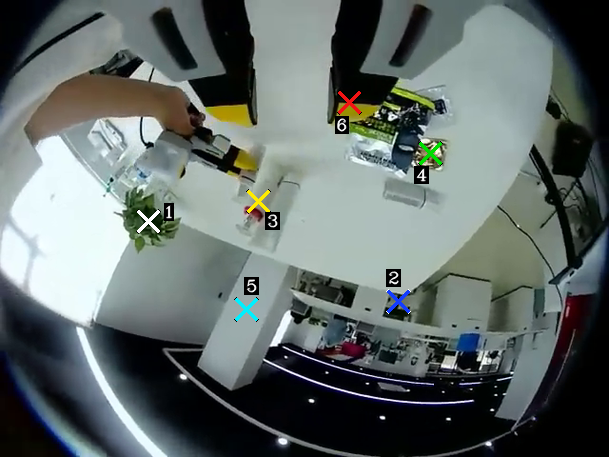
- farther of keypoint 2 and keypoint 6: keypoint 2
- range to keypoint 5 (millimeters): 2581
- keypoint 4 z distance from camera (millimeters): 255
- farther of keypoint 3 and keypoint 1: keypoint 1
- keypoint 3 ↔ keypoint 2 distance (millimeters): 3343
